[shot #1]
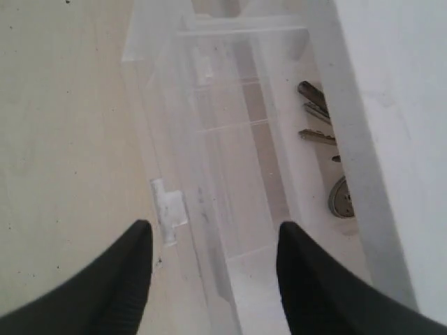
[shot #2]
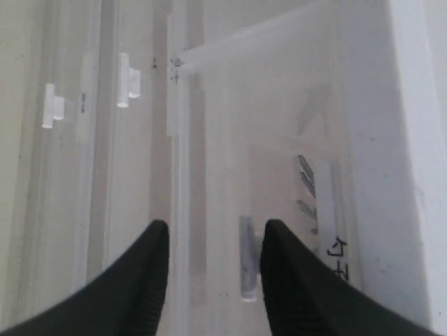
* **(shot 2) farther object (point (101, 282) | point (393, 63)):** Point (393, 63)
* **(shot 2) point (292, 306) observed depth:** 84 mm
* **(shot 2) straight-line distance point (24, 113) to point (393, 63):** 238 mm
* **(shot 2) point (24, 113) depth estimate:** 246 mm
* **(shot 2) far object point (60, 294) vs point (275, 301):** Point (60, 294)
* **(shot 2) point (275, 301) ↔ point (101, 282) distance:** 51 mm
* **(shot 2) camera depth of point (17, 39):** 248 mm
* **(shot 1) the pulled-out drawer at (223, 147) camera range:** 352 mm
